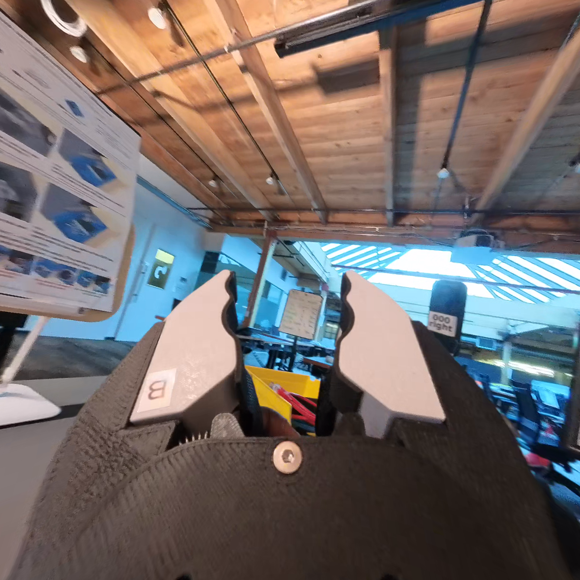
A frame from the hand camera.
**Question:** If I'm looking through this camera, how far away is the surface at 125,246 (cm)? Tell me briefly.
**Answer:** Around 50.5 cm.

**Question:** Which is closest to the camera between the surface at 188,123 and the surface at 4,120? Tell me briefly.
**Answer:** It looks like the surface at 4,120 is nearer.

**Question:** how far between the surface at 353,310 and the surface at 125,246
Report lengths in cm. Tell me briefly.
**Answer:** I get 55.8 cm.

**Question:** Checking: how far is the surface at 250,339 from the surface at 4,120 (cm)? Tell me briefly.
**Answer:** Around 287.2 cm, point to point.

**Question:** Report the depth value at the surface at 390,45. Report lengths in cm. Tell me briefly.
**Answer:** I'd estimate 184.1 cm.

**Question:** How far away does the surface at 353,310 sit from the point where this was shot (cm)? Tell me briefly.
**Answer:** The depth is 9.5 cm.

